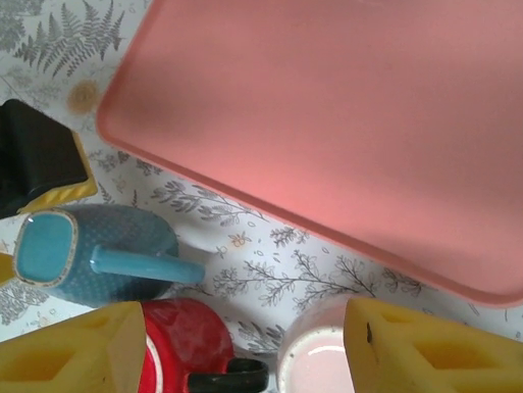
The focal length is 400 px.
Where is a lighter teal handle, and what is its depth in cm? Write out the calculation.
Location: (167, 268)
Opposite edges: (91, 258), (204, 275)
Span in the image = sqrt((204 - 91)^2 + (275 - 258)^2) = 114 px
Real span ≈ 7.8 cm
Depth = focal length * real span / span in the image = 400 * 7.8 / 114 = 27.4 cm
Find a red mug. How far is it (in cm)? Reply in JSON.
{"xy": [192, 365], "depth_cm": 23.6}
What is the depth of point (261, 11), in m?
0.365
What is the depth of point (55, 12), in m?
0.473
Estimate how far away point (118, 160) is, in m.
0.380
